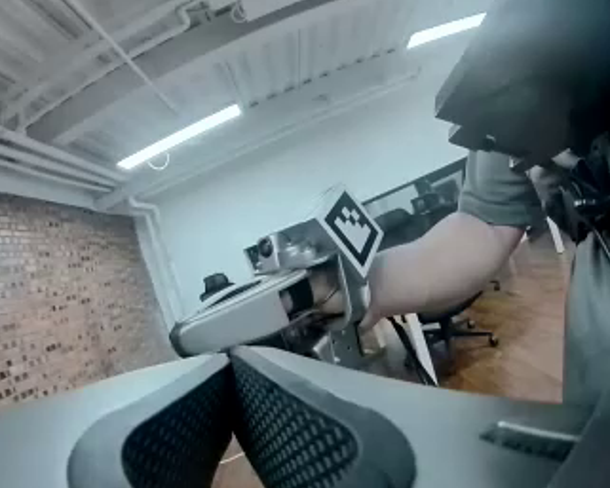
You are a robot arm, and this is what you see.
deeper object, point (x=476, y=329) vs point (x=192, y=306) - Point (x=192, y=306)
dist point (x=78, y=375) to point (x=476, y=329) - 3.24m
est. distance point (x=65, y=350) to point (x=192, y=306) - 1.76m
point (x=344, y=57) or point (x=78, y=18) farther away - Point (x=344, y=57)
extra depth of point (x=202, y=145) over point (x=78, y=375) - 1.14m
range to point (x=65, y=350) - 1.77m
